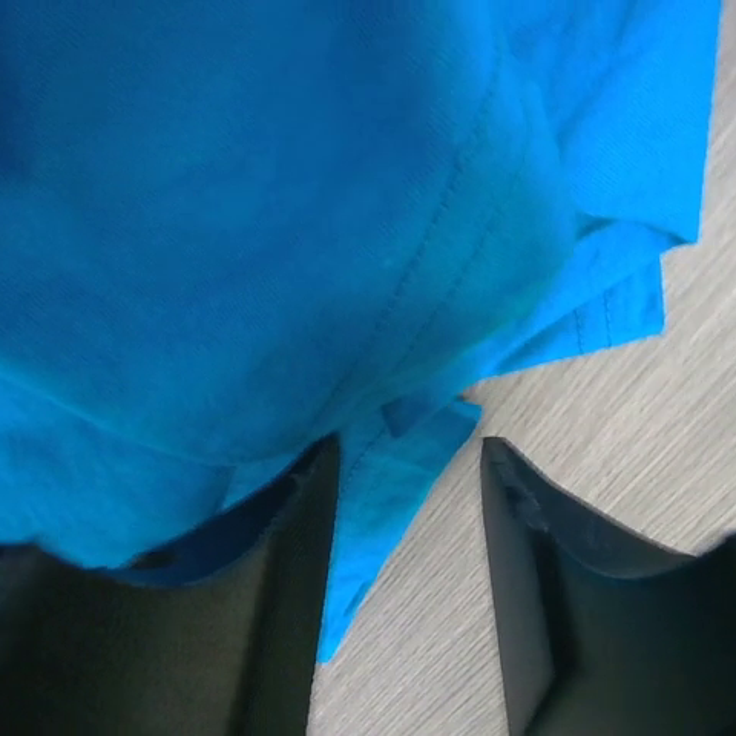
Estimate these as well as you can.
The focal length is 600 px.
Query: How far ahead of your fingertips is the blue cloth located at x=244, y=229, counting only the way the gripper faces in mm? A rough figure will do. Number only.
Result: 9
Query: Operator check: the blue cloth left or right of TCP?
Result: left
